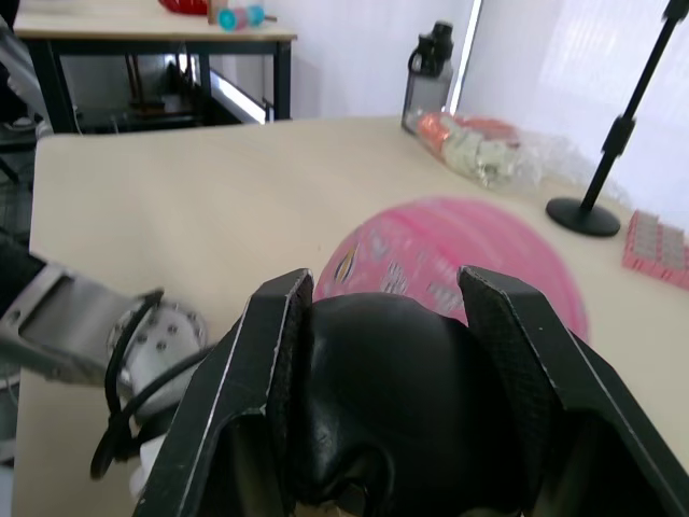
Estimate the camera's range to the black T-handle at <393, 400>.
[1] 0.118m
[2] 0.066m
2
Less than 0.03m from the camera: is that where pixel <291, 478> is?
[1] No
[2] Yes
1
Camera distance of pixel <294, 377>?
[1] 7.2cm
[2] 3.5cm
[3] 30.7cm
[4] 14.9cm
1
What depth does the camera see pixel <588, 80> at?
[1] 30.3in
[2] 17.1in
1
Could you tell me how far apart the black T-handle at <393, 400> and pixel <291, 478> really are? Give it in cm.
2.0cm
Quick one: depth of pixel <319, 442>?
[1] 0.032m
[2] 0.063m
2
